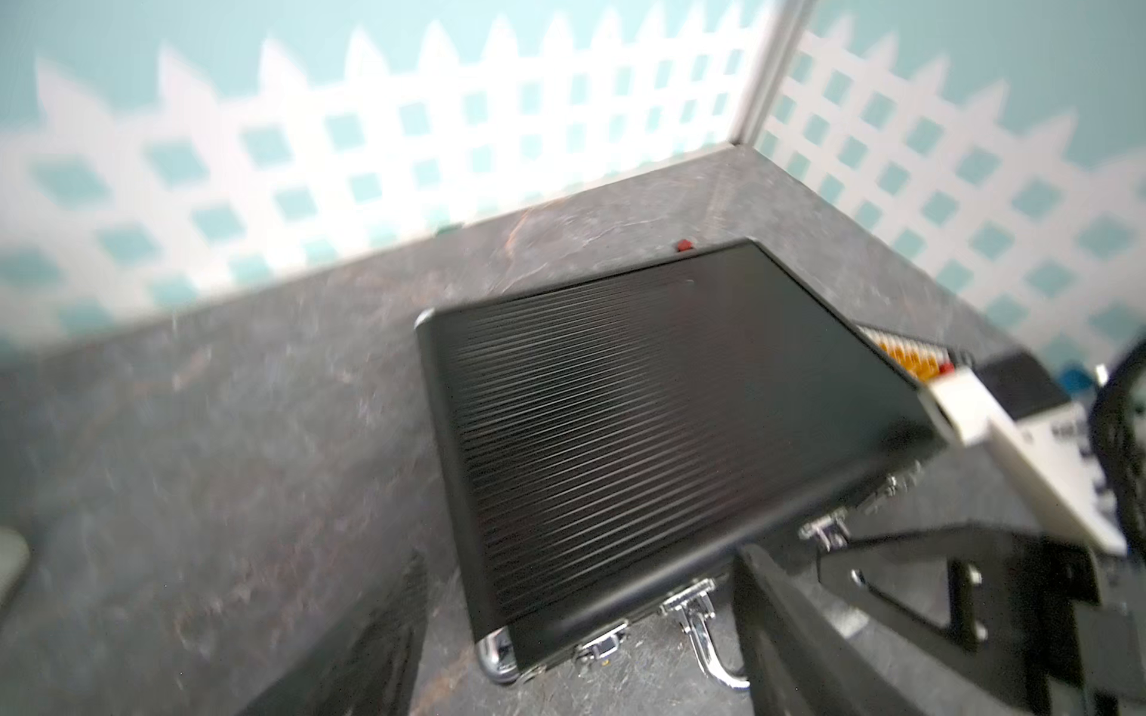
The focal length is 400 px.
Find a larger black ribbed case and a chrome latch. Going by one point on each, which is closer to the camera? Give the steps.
Larger black ribbed case: pixel (662, 406), depth ≈ 24.5 cm
Chrome latch: pixel (678, 602), depth ≈ 20.8 cm
Depths: 20.8 < 24.5
Closer: chrome latch
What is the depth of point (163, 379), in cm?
30.2
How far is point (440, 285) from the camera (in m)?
0.378
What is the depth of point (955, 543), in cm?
18.8
